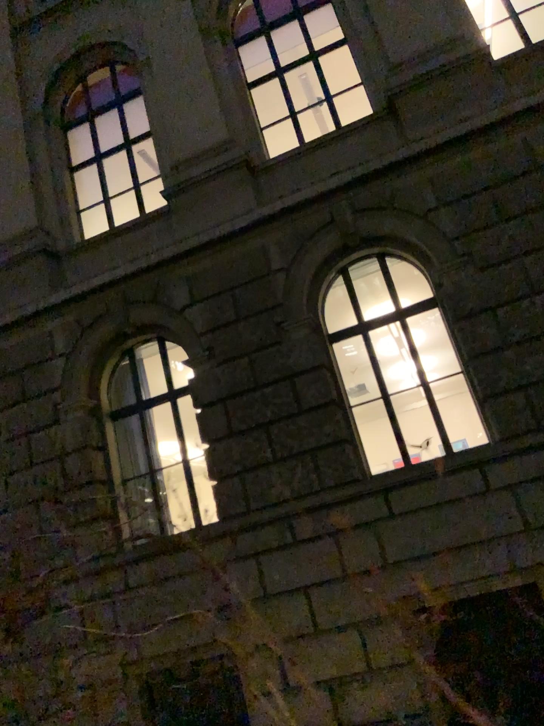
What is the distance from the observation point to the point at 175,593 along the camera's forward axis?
4.70 ft

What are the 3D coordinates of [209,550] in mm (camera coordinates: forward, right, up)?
(1332, -134, -427)

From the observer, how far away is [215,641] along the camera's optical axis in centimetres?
144

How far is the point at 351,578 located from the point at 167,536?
432 mm

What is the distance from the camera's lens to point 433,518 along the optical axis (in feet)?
3.81

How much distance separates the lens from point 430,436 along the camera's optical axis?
146 cm

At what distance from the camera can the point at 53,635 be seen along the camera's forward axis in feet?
4.56

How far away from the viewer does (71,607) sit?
1.40 meters

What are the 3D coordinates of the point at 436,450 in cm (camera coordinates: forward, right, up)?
(148, 40, -23)

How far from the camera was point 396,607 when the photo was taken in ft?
3.19

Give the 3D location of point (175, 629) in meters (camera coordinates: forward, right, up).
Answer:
(1.48, -0.23, -0.67)

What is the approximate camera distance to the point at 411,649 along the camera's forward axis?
0.96 meters

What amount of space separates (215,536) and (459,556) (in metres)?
0.60

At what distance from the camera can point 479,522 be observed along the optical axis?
1.27 metres
